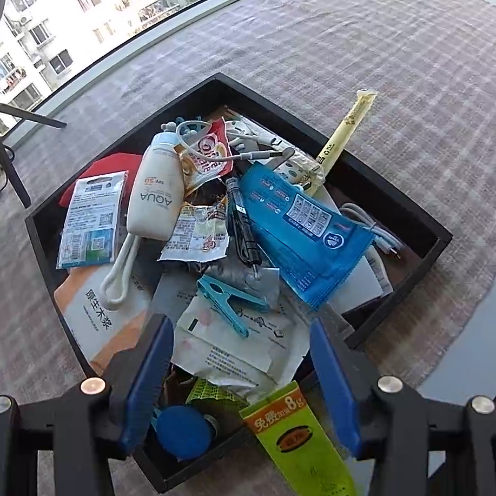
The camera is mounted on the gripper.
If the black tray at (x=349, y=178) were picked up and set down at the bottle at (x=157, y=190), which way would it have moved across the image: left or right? left
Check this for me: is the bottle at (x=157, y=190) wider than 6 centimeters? no
